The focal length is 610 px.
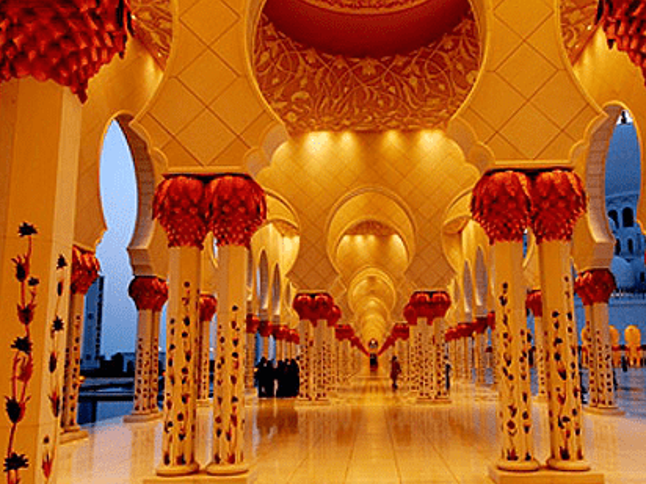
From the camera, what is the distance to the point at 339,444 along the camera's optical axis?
7804 mm

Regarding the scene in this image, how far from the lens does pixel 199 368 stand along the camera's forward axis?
23.2 feet

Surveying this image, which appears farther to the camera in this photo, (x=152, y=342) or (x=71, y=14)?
(x=152, y=342)

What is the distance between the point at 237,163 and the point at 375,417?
7078 millimetres

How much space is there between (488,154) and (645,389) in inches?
620

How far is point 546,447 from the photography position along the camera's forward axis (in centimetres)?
679

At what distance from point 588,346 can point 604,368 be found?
2.14 feet

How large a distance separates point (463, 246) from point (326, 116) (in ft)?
17.3

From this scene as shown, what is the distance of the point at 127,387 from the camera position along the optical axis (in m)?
31.8

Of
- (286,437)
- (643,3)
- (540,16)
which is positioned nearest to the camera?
(643,3)

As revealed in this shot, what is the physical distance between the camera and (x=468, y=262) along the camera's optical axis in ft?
49.6

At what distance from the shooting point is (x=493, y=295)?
18.8 feet

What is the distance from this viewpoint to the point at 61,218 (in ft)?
8.06

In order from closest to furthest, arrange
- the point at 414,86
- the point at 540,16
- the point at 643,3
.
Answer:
the point at 643,3 → the point at 540,16 → the point at 414,86

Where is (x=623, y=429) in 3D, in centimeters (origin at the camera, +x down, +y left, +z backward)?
(266, -424, -828)

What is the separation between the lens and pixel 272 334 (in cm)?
1784

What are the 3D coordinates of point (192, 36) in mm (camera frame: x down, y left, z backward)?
(-1744, 1098, -5377)

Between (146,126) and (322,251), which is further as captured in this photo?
(322,251)

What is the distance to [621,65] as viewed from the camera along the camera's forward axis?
6.53m

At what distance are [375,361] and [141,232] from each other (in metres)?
36.1

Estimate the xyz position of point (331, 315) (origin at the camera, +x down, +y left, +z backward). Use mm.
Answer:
(1687, -225, -13939)

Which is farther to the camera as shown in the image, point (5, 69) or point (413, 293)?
point (413, 293)

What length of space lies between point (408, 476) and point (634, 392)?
13631 mm
